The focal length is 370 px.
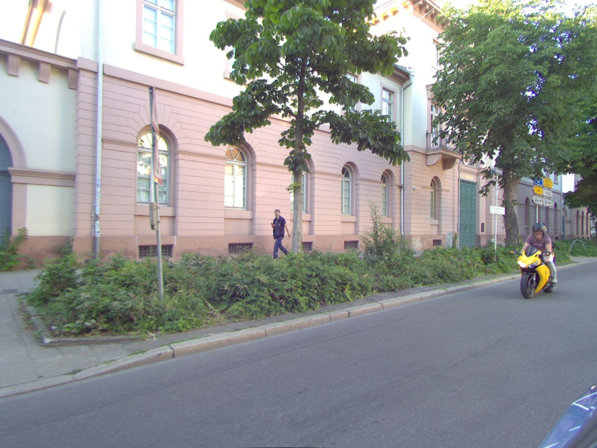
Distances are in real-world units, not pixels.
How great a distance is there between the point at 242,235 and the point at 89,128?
226 inches

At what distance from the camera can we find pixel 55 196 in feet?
32.1

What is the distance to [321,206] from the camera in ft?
52.7

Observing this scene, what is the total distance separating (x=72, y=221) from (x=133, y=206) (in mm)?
1590

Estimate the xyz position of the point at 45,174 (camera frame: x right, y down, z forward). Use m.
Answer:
(-6.69, -1.26, 9.57)

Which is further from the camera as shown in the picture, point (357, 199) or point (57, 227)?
point (357, 199)

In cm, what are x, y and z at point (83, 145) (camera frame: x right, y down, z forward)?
(-583, -204, 987)

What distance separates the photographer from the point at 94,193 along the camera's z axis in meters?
10.1

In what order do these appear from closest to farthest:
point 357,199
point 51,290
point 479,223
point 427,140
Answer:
point 51,290 → point 357,199 → point 427,140 → point 479,223

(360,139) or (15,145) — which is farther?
(15,145)

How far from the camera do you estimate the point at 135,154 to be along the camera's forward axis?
10994 mm

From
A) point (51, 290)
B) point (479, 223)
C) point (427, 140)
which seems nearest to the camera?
point (51, 290)

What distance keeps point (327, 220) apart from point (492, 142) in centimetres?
710

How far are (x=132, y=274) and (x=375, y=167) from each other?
14.4 metres

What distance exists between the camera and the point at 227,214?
1310 cm

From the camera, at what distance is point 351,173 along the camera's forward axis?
18.0 meters

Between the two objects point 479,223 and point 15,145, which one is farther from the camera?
point 479,223

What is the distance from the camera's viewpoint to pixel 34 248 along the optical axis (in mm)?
9446

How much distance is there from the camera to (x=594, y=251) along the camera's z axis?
23112 mm

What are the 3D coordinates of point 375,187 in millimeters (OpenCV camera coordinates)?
(3863, -1783, 18645)

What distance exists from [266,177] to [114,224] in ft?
18.7

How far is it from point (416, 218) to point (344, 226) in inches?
199

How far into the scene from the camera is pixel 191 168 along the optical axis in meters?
12.0
